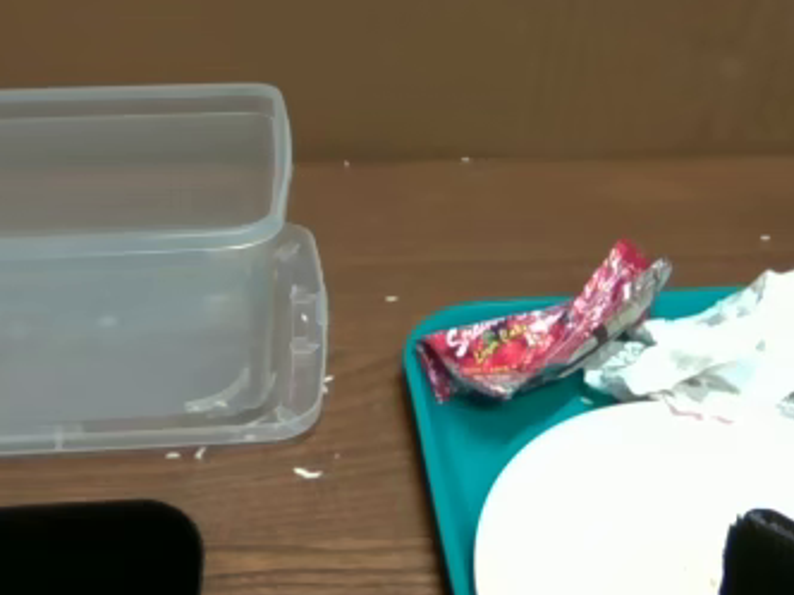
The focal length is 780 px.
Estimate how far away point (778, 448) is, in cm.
31.8
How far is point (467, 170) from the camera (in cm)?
60.1
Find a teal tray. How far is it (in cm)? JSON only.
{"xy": [474, 433], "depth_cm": 34.6}
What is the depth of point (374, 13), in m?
0.561
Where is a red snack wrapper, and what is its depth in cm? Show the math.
Location: (510, 354)
Opposite edges: (433, 386), (667, 271)
Apparent span = sqrt((667 - 433)**2 + (386 - 271)**2) = 261 px
Actual span ~ 13.1 cm
Depth = focal length * actual span / apparent span = 780 * 13.1 / 261 = 39.1 cm
